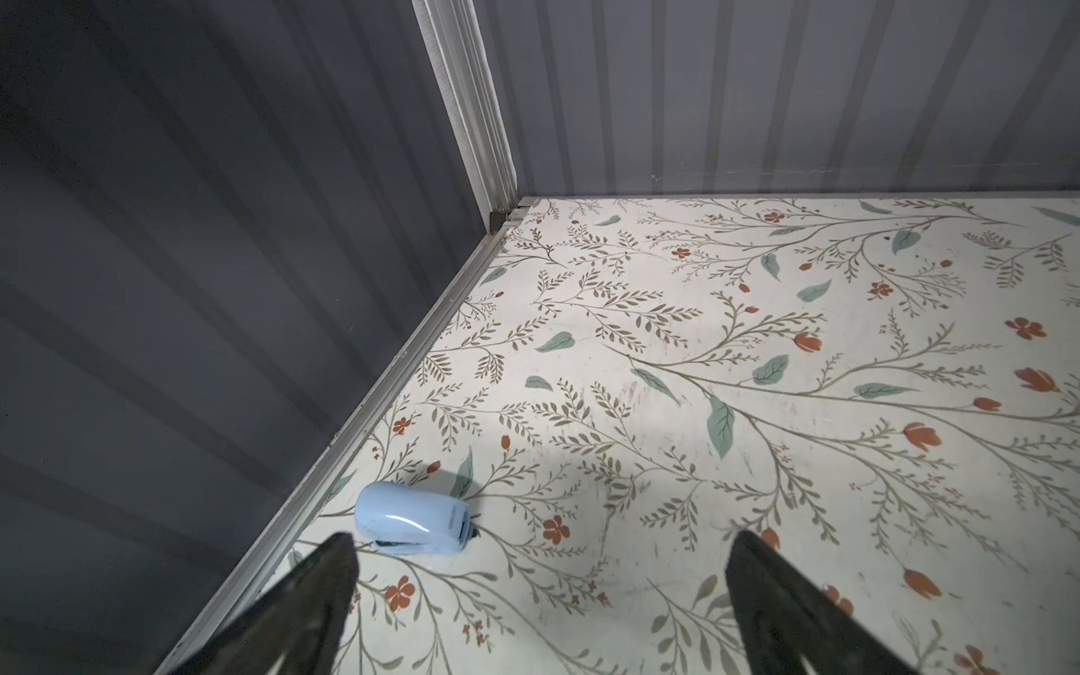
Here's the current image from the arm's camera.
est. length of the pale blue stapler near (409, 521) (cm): 7
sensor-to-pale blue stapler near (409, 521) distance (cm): 20
